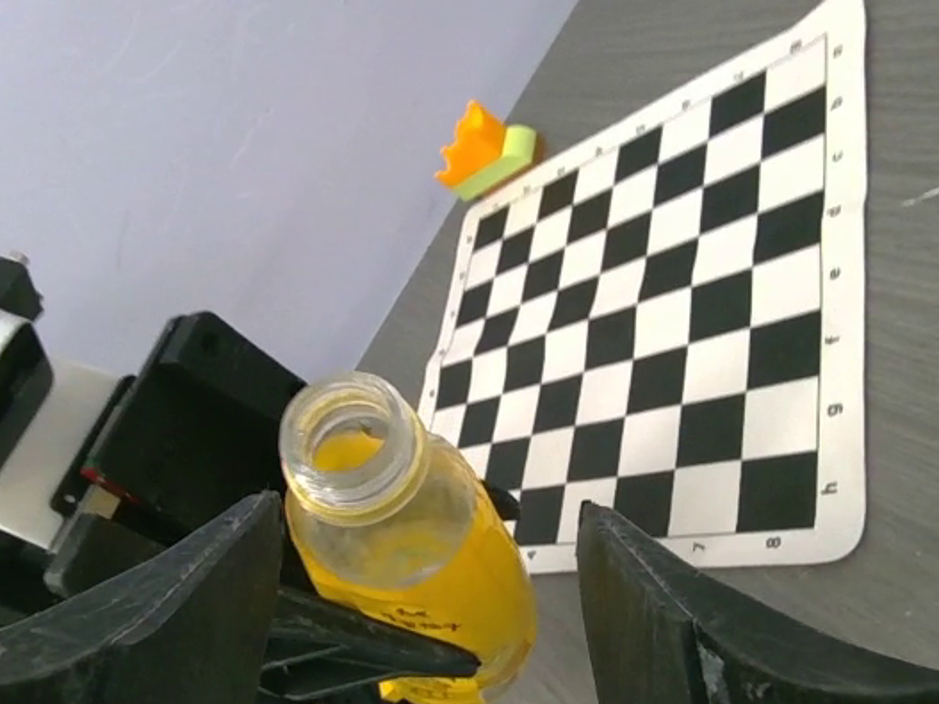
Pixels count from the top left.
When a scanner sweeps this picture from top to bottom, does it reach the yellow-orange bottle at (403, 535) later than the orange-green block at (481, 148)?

Yes

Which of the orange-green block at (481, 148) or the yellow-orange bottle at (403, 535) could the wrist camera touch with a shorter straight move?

The yellow-orange bottle

